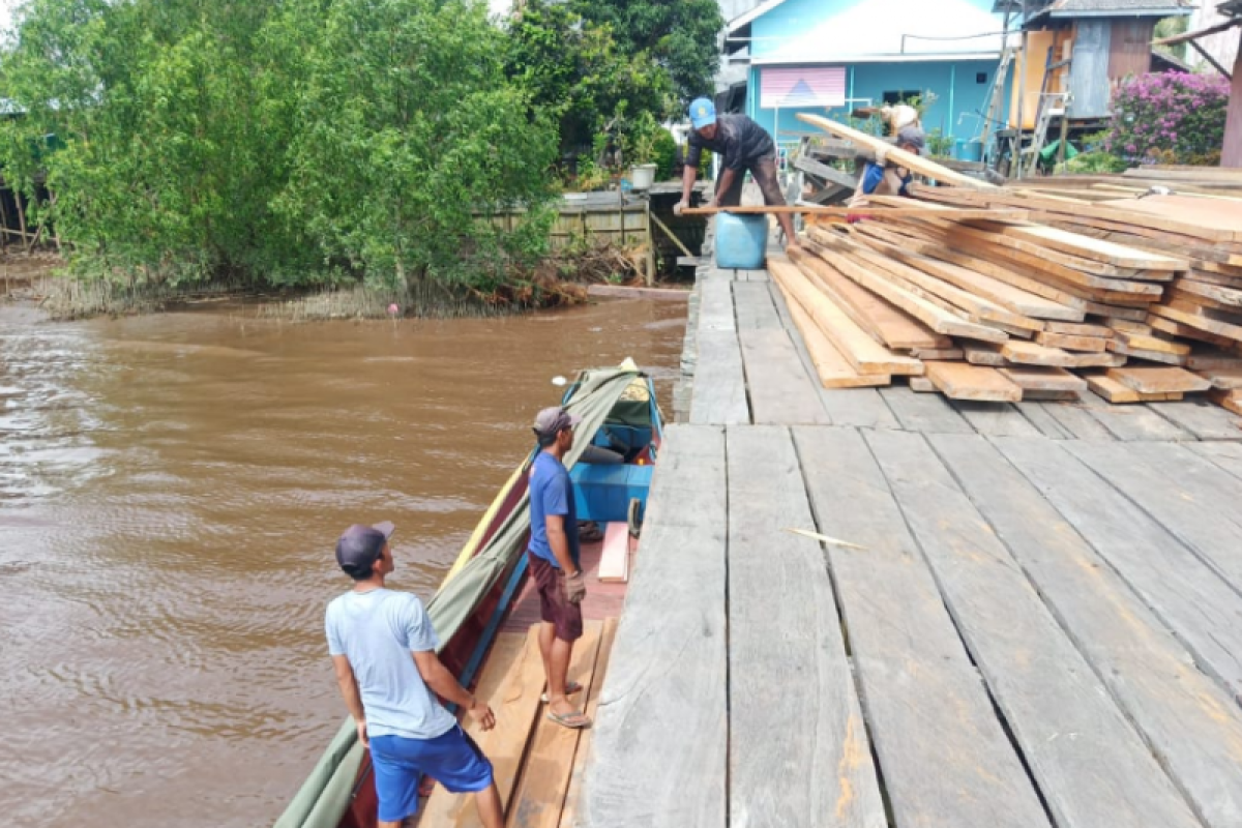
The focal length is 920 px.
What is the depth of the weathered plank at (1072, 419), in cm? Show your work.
Endpoints: (1039, 405), (1114, 438)
Real size ≈ 37.9 cm
Size in pixels = √((1114 − 1039)² + (438 − 405)²) = 82 px
Depth = focal length × real size ÷ size in pixels = 920 × 37.9 ÷ 82 = 425.2 cm
